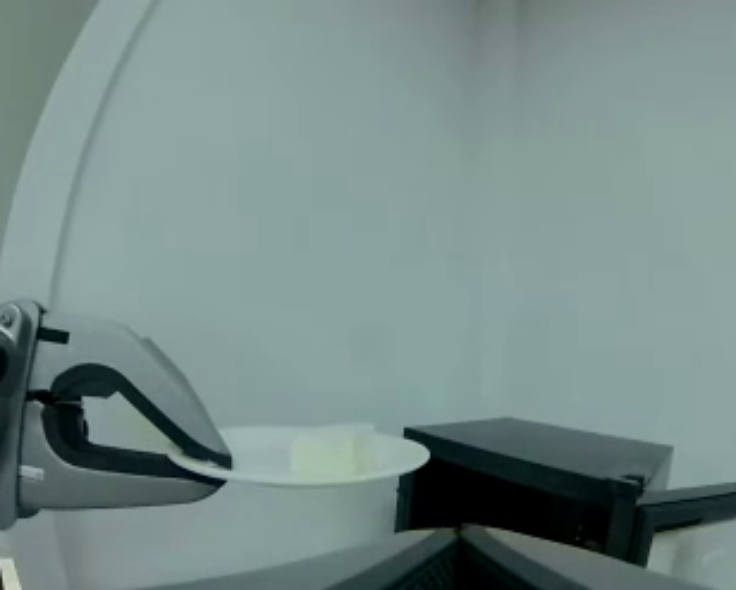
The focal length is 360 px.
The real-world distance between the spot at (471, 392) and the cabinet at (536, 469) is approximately 60.3 centimetres.
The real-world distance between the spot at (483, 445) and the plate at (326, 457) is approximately 39.6 centimetres.
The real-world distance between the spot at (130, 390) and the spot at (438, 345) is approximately 90.3 centimetres.
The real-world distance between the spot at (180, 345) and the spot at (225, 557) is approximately 44.4 centimetres.
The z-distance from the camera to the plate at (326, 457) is 17.4 centimetres.
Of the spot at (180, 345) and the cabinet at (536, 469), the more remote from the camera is the spot at (180, 345).
